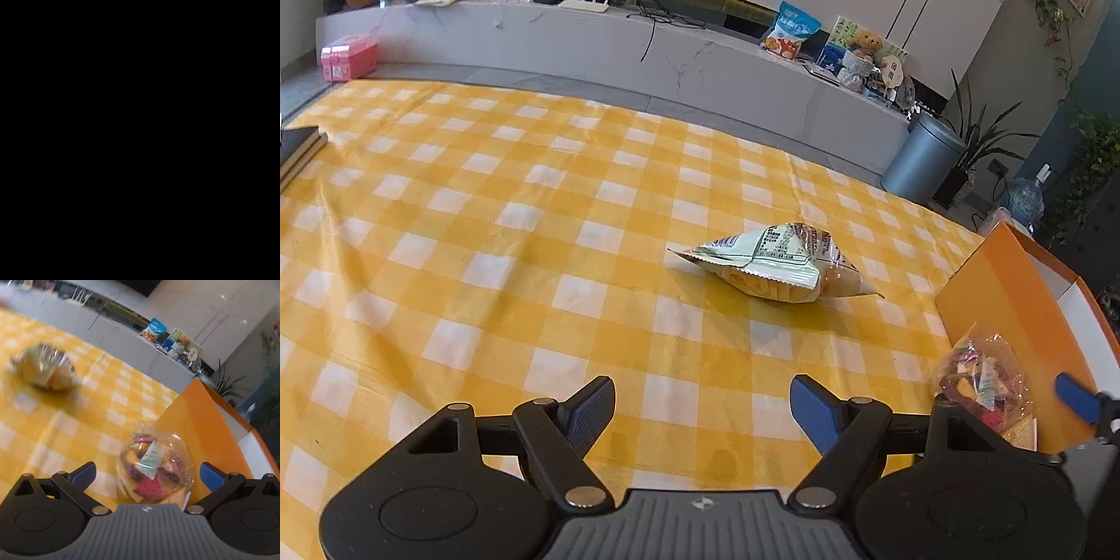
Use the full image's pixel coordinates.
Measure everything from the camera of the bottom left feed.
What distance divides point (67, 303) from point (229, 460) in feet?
5.289

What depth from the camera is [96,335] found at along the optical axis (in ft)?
4.218

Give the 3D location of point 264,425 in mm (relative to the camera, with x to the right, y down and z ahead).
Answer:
(1922, 71, 1951)

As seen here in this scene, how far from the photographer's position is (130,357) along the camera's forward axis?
1.424 metres

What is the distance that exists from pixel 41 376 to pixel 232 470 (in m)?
0.189

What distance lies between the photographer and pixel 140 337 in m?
1.364

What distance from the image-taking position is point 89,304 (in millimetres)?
1262

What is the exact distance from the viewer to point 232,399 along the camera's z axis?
1.978 m

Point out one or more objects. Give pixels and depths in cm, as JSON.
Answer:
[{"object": "orange box", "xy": [211, 428], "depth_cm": 15.3}]

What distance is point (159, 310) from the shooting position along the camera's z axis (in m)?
1.334

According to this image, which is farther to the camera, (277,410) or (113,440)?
(277,410)

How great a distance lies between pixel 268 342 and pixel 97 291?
6.855 feet

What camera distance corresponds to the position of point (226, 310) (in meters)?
1.251

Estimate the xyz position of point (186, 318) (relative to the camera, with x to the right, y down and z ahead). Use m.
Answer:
(0.461, -1.046, 1.373)

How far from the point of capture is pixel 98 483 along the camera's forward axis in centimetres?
14.5

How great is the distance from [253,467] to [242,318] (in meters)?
1.848

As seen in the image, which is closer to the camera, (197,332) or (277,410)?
(197,332)

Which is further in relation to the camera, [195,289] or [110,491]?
[195,289]
